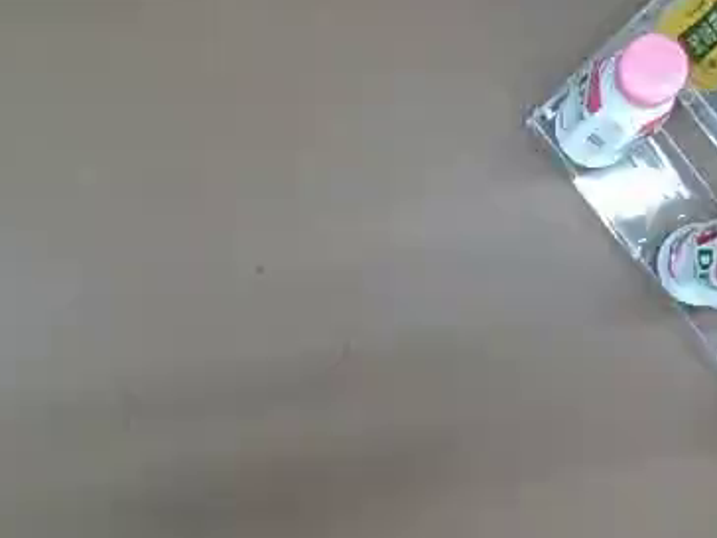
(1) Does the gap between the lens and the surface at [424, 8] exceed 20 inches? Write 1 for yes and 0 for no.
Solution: 1
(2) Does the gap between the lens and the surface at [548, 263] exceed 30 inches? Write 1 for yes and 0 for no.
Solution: 0
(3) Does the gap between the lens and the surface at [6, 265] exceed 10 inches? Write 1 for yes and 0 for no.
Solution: 1
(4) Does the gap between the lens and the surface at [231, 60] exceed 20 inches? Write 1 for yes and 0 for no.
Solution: 1
